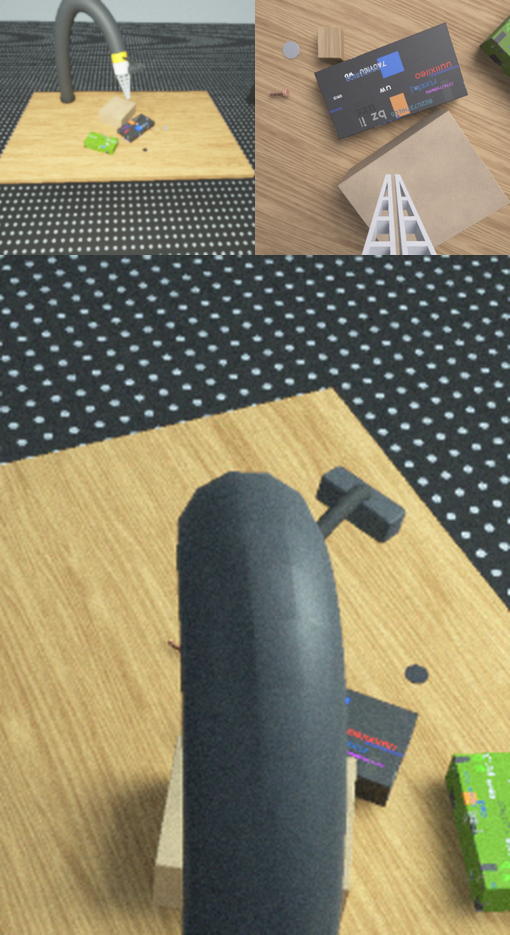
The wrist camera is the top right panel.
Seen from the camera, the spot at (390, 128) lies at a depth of 31.5 centimeters.
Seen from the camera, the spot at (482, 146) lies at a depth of 30.8 centimeters.
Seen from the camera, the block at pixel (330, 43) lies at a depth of 28.7 centimeters.
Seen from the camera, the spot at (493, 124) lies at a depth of 30.3 centimeters.
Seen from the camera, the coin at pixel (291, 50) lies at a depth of 30.9 centimeters.
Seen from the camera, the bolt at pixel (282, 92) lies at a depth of 30.9 centimeters.
